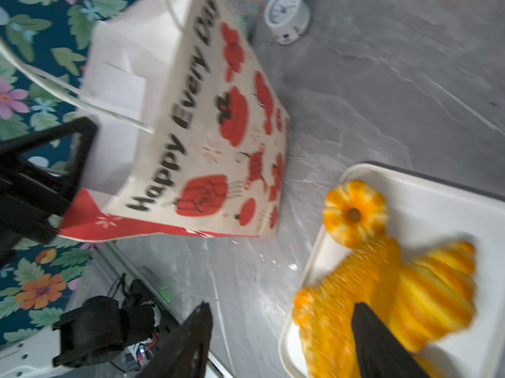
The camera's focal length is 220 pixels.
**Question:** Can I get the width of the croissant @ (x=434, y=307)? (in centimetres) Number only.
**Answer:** 9.6

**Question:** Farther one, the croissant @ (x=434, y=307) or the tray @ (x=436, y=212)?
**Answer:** tray

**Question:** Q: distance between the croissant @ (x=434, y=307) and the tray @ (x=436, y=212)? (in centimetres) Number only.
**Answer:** 11.4

